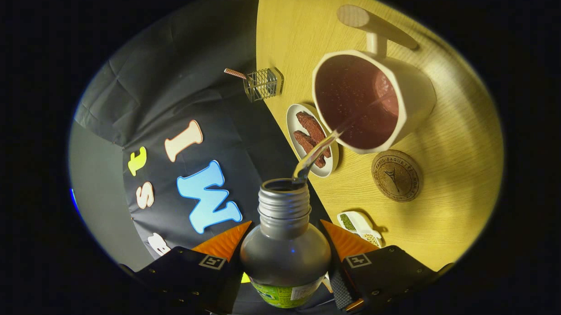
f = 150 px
What's the depth to pixel x=320, y=135? Tell me briefly.
28.2 centimeters, roughly.
What's the depth to pixel x=270, y=216? Tell me briefly.
8.0 centimeters, roughly.
What's the depth to pixel x=265, y=56? Tell me briefly.
39.9 centimeters, roughly.
What's the depth to pixel x=283, y=96? Tell me briefly.
42.5 centimeters, roughly.
What's the depth to pixel x=395, y=167? Tell me briefly.
15.1 centimeters, roughly.
